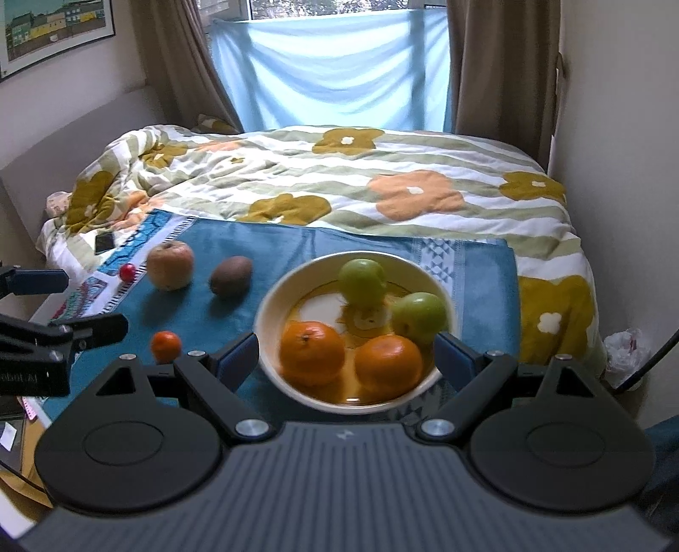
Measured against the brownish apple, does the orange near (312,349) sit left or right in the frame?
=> right
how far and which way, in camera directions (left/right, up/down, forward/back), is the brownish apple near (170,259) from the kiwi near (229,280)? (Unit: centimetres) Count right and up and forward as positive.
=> [-8.5, 2.5, 0.2]
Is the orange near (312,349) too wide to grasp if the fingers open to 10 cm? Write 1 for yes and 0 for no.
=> 0
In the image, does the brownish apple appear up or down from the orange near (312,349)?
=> up
